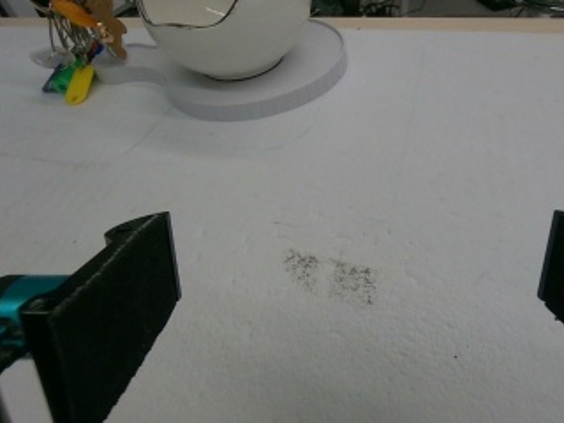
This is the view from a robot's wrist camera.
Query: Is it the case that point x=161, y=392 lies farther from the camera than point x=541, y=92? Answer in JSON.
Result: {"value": false}
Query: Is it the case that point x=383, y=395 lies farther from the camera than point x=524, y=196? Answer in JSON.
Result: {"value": false}
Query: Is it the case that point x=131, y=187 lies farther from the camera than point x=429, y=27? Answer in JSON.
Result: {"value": false}
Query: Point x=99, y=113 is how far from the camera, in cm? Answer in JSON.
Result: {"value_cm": 35.1}
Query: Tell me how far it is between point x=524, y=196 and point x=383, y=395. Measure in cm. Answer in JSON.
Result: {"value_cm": 13.8}
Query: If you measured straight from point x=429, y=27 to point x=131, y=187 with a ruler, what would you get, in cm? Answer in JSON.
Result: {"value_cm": 33.5}
